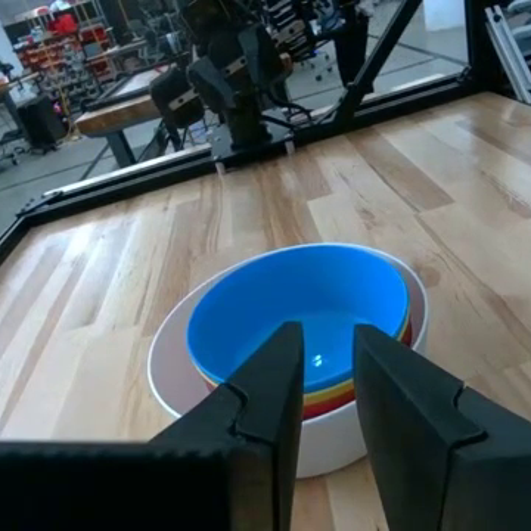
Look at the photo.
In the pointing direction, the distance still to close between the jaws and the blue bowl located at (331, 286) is 198 mm.
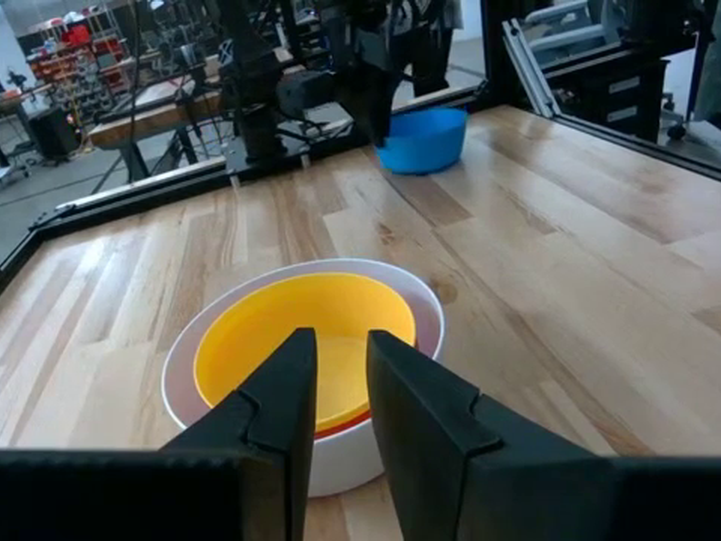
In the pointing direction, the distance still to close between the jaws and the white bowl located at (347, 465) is 88 mm.
